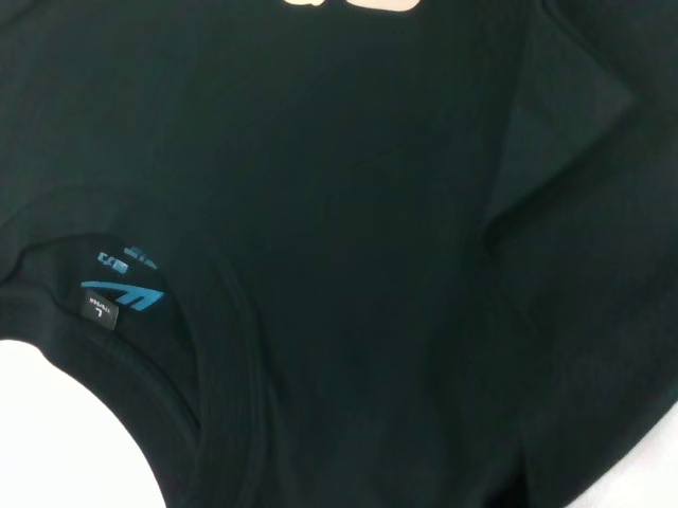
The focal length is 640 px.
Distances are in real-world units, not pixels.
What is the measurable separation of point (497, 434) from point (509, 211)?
0.072 m

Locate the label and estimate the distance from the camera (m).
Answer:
(122,297), 0.272 m

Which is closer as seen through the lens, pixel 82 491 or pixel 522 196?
pixel 522 196

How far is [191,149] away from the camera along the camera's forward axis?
0.272 metres

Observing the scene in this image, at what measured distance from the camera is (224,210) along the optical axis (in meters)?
0.259

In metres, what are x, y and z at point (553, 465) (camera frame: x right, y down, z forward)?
(0.063, 0.064, 0.196)

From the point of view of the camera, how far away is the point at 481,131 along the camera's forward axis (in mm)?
221

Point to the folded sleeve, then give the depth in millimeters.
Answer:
[561,118], 207 millimeters

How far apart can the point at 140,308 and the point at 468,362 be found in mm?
139

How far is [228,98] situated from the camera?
10.59 inches

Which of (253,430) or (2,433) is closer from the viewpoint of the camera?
(253,430)

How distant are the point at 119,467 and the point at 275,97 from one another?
16.1 cm

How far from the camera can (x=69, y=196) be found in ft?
0.972

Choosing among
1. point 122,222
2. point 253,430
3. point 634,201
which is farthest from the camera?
point 122,222

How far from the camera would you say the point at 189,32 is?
0.935 ft

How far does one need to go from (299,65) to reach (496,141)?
0.088 metres

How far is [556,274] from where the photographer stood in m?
0.203

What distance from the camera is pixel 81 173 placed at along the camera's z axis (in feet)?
0.970

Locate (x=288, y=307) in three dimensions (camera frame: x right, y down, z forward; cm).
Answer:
(-2.1, 2.0, 24.0)
